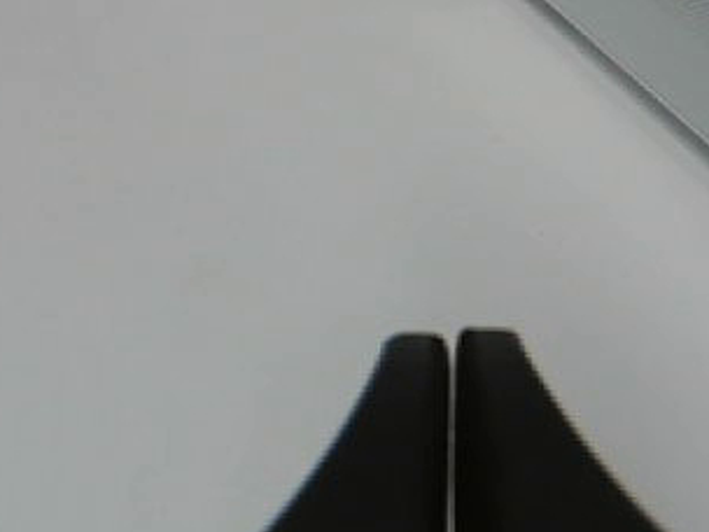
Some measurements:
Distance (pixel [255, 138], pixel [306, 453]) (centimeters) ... 14.9
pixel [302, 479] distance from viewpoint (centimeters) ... 40.1
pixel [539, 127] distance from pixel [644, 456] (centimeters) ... 15.3
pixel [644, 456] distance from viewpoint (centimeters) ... 39.2
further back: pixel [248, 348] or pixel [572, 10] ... pixel [572, 10]
